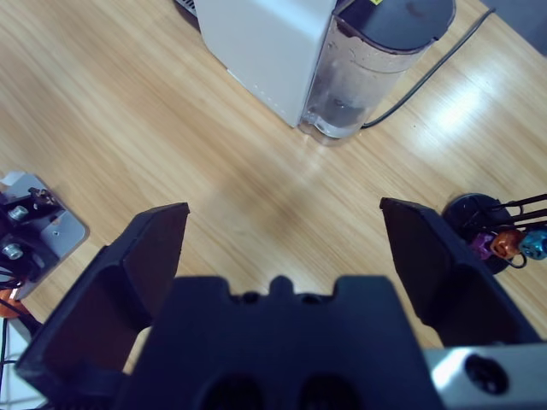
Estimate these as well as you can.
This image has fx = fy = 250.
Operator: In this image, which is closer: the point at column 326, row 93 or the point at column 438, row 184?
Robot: point at column 326, row 93
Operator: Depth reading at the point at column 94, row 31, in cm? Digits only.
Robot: 34.1
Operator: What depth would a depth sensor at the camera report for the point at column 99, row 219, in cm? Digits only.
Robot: 30.0
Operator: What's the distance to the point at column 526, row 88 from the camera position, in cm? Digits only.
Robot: 39.5
